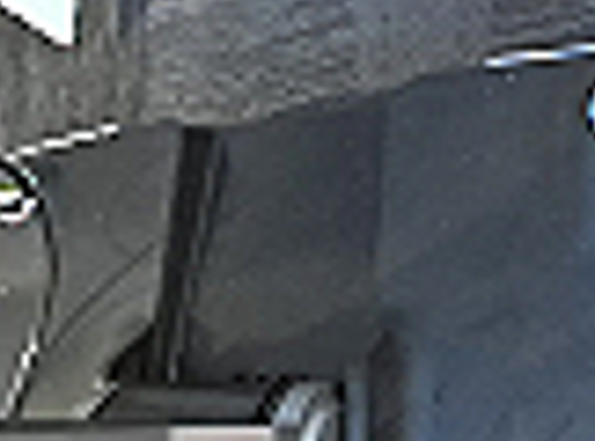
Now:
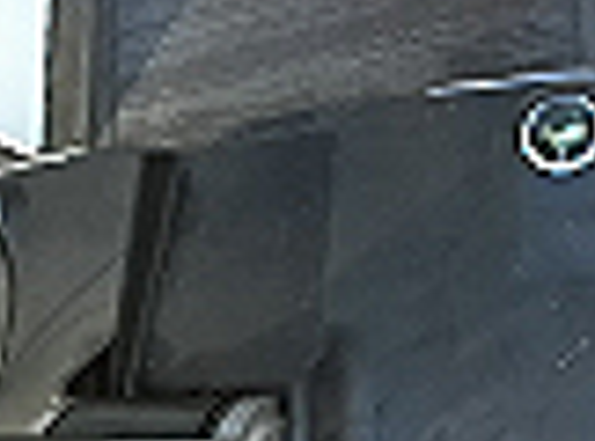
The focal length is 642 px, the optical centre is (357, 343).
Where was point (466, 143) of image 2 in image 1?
[529, 116]
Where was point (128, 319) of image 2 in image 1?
[171, 303]
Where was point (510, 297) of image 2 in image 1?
[579, 279]
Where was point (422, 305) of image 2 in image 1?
[483, 287]
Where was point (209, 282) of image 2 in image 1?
[253, 264]
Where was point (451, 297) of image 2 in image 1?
[515, 279]
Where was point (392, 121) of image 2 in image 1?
[449, 94]
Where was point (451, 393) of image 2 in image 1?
[516, 379]
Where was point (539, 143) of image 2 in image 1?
out of view
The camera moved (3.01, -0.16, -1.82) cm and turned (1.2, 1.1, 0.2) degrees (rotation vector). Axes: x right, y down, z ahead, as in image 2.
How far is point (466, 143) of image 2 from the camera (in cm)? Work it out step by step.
In image 1: (529, 116)
Lens distortion: small
Without the rotation = (529, 116) rotated by (-1.2, -1.1, -0.2) degrees = (514, 132)
Parallax in x = 514 - 466 = 48 px
Pixels from centre = 514 - 357 = 157 px
Depth = (focal length × move right - pixels from centre × move ahead) / parallax = (642 × 3.01 - 157 × (-1.82)) / 48 = (1932.42 - (-285.74)) / 48 = 2218.16 / 48 = 46.2 cm
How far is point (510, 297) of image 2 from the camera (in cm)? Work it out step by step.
In image 1: (579, 279)
Lens distortion: small
Without the rotation = (579, 279) rotated by (-1.2, -1.1, -0.2) degrees = (565, 292)
Parallax in x = 565 - 510 = 55 px
Pixels from centre = 565 - 357 = 208 px
Depth = (focal length × move right - pixels from centre × move ahead) / parallax = (642 × 3.01 - 208 × (-1.82)) / 55 = (1932.42 - (-378.56)) / 55 = 2310.98 / 55 = 42.0 cm
